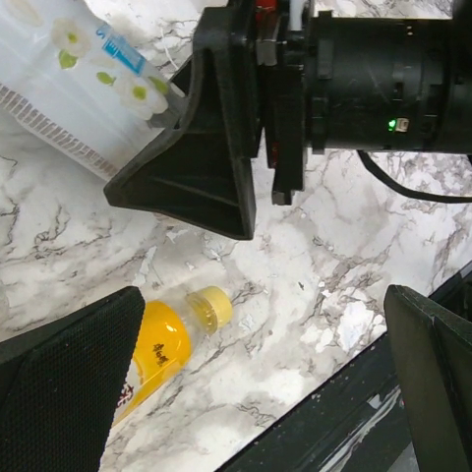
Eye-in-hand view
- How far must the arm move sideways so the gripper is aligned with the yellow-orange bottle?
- left by 5.6 cm
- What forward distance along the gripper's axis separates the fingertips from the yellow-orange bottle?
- 4.6 cm
